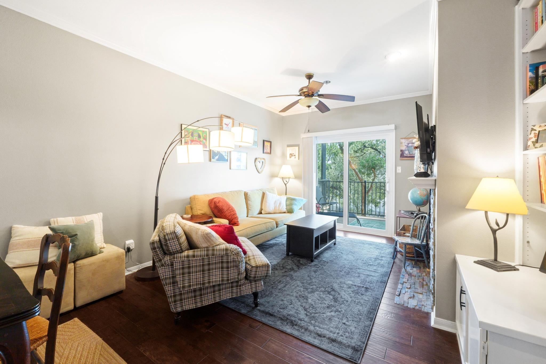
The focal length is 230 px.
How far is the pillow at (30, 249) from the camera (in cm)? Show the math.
Edge pixels: (8, 249), (57, 249)
Actual size ~ 45.9 cm
Size in pixels = 57 - 8 = 49 px
Distance from the camera = focal length * actual size / size in pixels = 230 * 45.9 / 49 = 215.4 cm
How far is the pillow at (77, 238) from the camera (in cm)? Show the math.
Edge pixels: (52, 232), (93, 221)
Actual size ~ 42.3 cm
Size in pixels = sqrt((93 - 52)**2 + (232 - 221)**2) = 42 px
Distance from the camera = focal length * actual size / size in pixels = 230 * 42.3 / 42 = 231.6 cm
